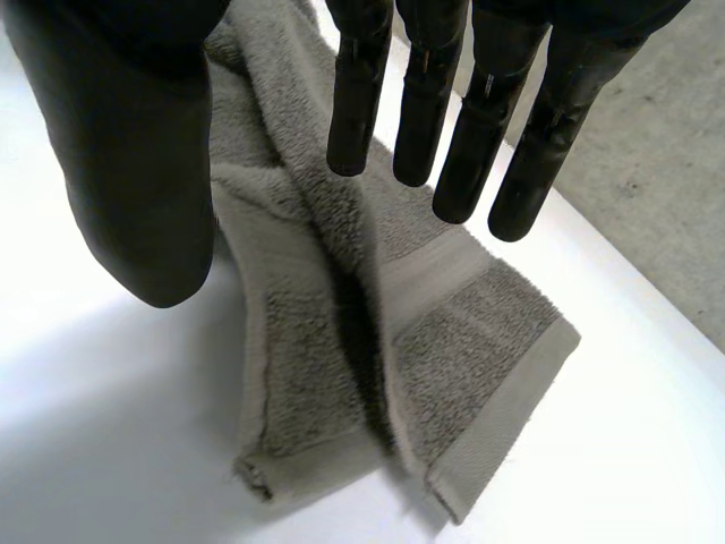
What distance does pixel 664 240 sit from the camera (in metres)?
0.624

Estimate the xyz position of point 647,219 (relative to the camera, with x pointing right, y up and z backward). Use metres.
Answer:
(0.412, 0.070, -0.631)

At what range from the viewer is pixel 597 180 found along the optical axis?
660mm

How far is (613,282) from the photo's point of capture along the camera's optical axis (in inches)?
21.40

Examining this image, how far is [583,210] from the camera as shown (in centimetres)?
67.7

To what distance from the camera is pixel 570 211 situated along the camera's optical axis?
25.90 inches

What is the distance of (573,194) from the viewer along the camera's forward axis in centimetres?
68.3

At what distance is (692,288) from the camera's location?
61.4cm

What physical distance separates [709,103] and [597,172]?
0.149 metres

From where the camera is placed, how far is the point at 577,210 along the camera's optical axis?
682 mm

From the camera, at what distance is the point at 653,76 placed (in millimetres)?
597

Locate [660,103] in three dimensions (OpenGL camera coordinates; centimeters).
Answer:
(40.9, 22.2, -59.7)

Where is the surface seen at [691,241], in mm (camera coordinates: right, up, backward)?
(456, 36, -605)
